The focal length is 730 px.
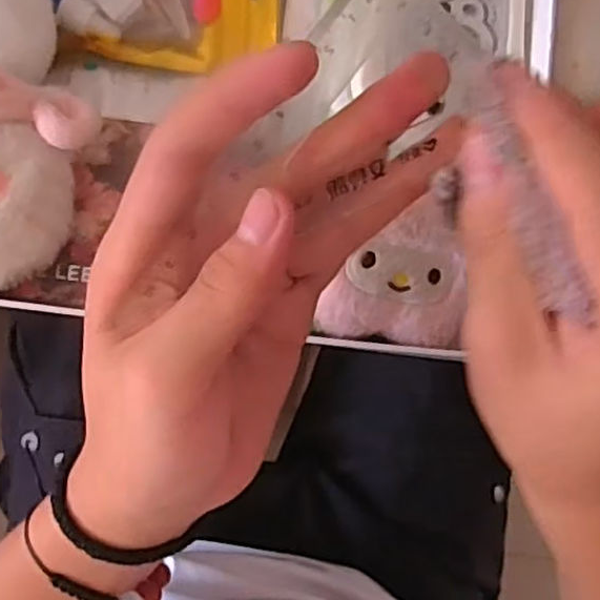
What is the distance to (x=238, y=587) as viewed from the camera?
42.9 centimetres

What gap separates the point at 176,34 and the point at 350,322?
6.31 inches

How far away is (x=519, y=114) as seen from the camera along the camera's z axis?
0.618 ft

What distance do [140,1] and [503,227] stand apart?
0.732 feet

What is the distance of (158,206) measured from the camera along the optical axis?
7.63 inches

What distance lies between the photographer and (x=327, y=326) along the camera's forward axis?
30.7 centimetres

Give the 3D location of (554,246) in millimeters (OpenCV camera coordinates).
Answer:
(63, -14, 190)

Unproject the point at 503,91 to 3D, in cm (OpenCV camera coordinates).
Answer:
(5.1, -5.3, 19.1)

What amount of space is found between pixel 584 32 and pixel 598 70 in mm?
19

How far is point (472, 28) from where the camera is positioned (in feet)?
1.111

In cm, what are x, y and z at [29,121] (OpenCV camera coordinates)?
(-11.0, -7.2, 28.7)

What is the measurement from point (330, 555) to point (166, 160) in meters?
0.408

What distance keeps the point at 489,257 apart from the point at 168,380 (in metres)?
0.094

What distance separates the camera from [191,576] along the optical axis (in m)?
0.429

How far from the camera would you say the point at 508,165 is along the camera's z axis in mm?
194

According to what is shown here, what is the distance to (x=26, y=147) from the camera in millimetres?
287

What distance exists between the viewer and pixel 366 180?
0.207 m
